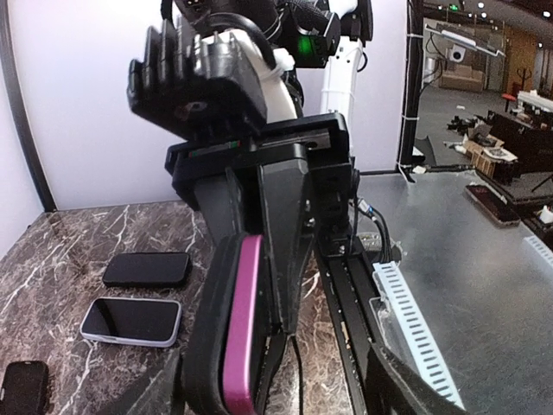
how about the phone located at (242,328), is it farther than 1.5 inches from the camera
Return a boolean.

true

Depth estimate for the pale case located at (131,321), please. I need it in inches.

14.3 inches from the camera.

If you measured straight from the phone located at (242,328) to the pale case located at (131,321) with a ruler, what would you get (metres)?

The distance is about 0.353 metres.

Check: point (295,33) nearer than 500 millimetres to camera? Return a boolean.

true

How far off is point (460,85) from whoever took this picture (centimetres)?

Its depth is about 505.2 centimetres.

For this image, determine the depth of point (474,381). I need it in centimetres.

About 25.4 centimetres.

